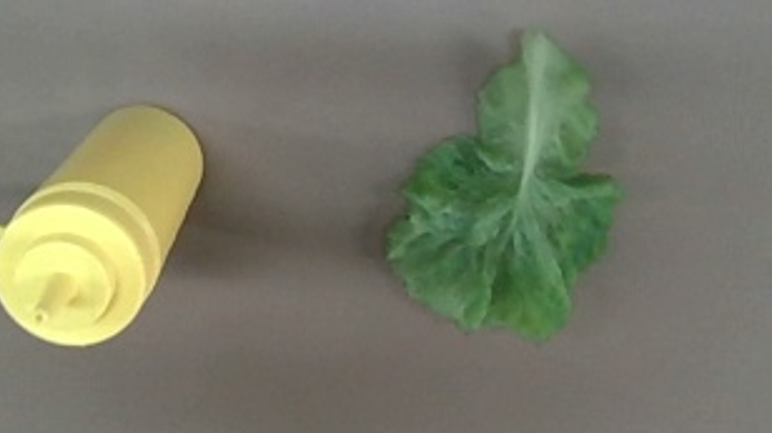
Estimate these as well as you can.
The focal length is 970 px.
Operator: In the wrist camera image, does the yellow squeeze bottle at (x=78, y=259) need to be moved right or left to be at the lettuce leaf?
A. right
B. left
Robot: A. right
Operator: Hey, quick question: would the lettuce leaf be narrow enough for the gripper if the fingers open to 200mm?
A. No
B. Yes
Robot: B. Yes
